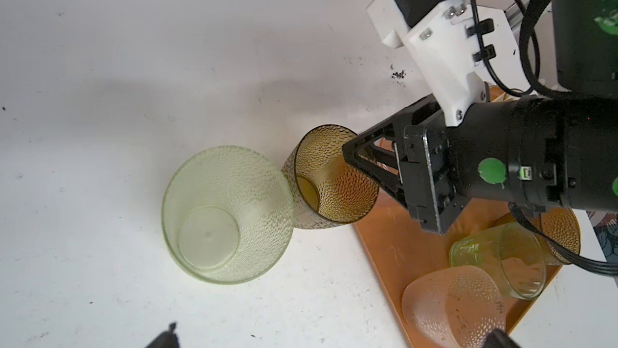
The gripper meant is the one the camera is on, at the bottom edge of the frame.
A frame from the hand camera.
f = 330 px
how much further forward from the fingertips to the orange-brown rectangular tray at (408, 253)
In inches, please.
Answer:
9.1 inches
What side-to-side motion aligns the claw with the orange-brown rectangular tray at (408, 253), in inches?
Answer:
right by 3.7 inches
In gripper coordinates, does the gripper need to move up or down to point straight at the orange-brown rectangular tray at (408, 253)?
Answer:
down
